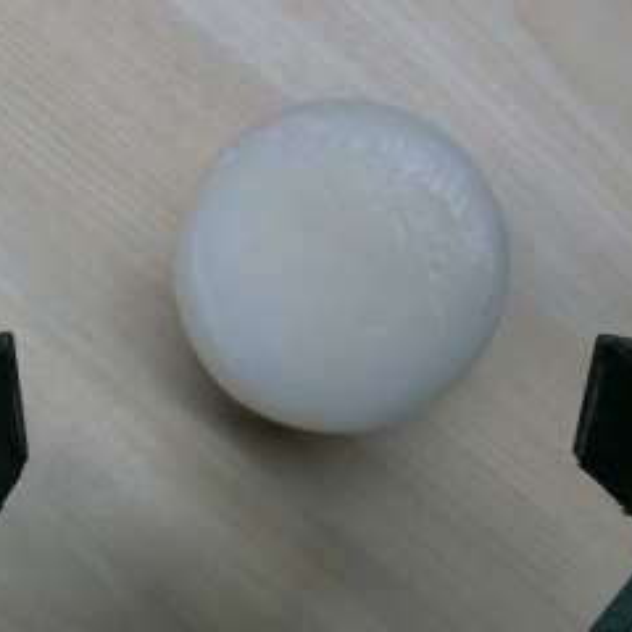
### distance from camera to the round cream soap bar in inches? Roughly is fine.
About 4 in.

